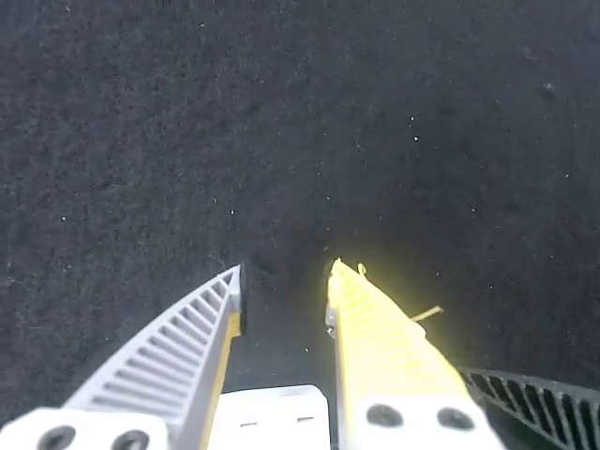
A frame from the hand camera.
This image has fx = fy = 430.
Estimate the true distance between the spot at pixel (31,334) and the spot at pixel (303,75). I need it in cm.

16.2 cm

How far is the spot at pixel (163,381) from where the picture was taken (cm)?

8.5 cm

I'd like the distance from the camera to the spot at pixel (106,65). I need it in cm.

19.1 cm

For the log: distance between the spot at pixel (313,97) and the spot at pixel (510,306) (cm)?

13.5 cm

